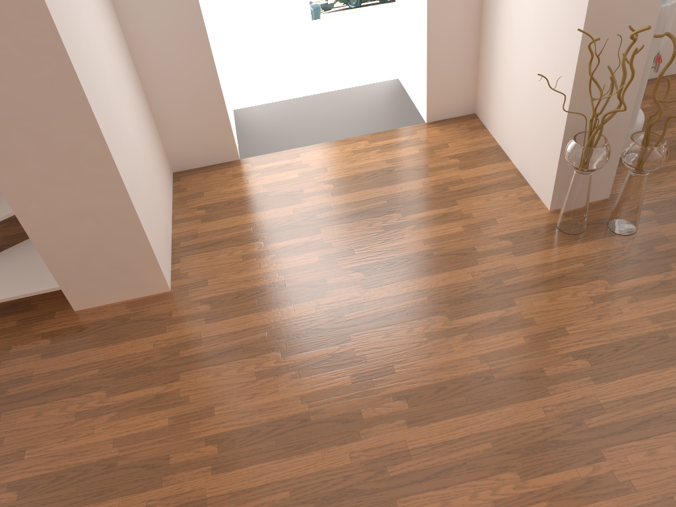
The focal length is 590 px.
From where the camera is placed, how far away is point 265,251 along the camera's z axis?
127 inches

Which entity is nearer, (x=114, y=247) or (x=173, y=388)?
(x=173, y=388)

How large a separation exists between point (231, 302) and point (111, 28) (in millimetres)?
1530

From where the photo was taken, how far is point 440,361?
2.58 metres

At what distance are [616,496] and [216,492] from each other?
1471 millimetres

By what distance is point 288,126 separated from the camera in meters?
4.65

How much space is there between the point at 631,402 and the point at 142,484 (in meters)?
1.97

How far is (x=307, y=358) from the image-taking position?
2.67 metres

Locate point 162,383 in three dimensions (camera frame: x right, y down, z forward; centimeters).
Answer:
(-80, 59, 265)

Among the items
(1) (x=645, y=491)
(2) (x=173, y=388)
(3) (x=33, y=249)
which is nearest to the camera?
(1) (x=645, y=491)

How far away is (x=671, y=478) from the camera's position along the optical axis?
2.11 meters

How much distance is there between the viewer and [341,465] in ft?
7.47

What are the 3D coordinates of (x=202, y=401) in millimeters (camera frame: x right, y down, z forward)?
(-589, 644, 2556)

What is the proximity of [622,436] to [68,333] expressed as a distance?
8.38ft

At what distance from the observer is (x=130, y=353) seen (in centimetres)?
280

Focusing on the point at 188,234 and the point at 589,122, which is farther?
the point at 188,234

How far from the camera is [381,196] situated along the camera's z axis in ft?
11.4

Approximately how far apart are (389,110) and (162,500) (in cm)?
343

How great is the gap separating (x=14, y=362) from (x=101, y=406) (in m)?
0.59

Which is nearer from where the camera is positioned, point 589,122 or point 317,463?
point 317,463

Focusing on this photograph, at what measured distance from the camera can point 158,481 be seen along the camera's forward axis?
230cm

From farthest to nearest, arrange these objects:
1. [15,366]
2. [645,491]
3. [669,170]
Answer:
[669,170] → [15,366] → [645,491]

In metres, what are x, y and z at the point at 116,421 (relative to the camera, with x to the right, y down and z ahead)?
(-0.96, 0.72, 2.52)
